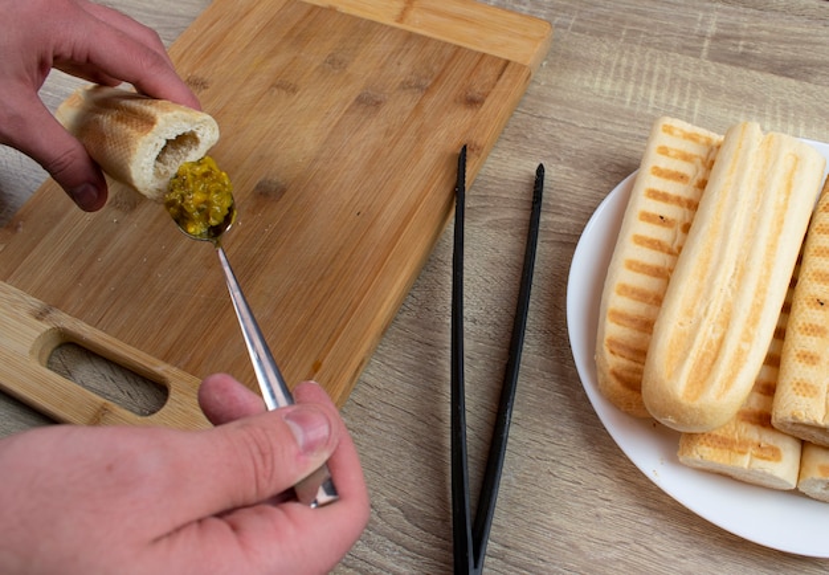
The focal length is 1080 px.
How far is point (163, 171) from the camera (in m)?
0.63
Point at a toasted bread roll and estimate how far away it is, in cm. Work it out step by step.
Location: (730, 280)
Edges: (677, 428), (780, 134)
Size in the image = √((780 - 677)² + (428 - 134)²) = 312 px
Physical size ≈ 16.5 cm
Depth = focal length × physical size / size in the image = 1080 × 16.5 / 312 = 57.1 cm
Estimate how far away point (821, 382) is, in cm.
54.5
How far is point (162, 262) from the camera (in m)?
0.66
